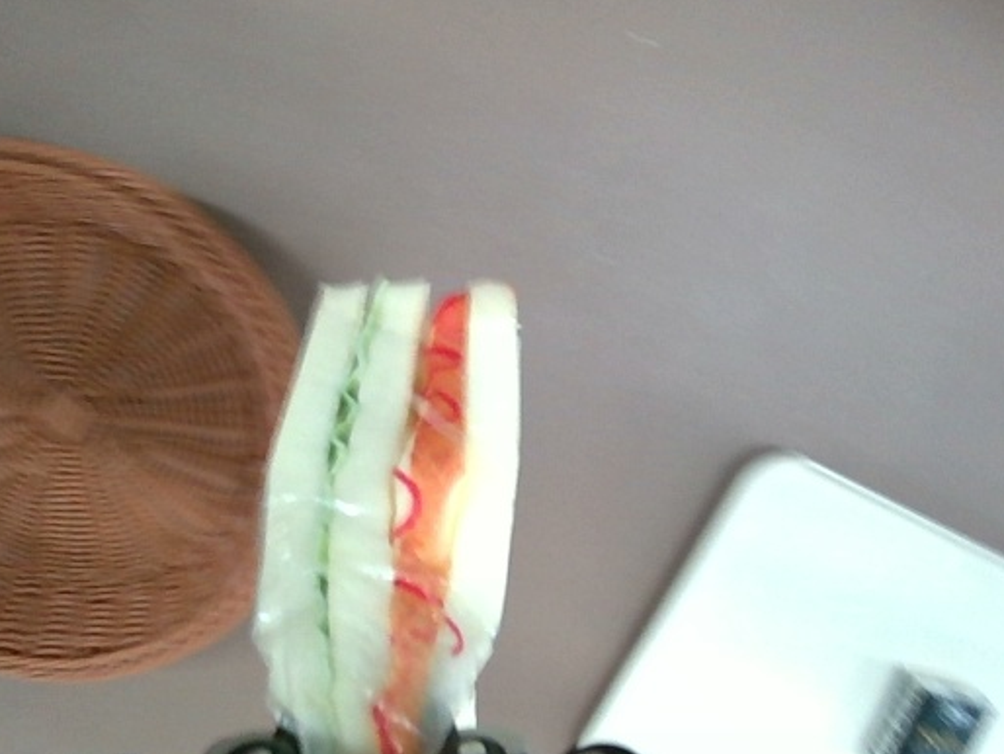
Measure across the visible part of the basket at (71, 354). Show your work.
Real size ≈ 28.5 cm
Edges: (70, 151), (70, 678)
Apparent size = 678 - 151 = 527 px
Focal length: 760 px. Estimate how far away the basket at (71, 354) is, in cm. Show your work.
Depth = focal length × real size / apparent size = 760 × 28.5 / 527 = 41.1 cm
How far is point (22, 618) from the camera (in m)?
0.430
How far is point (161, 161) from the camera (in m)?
0.417
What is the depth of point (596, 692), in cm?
50.7
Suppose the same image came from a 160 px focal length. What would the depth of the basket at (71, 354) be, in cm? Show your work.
Depth = focal length × real size / apparent size = 160 × 28.5 / 527 = 8.7 cm
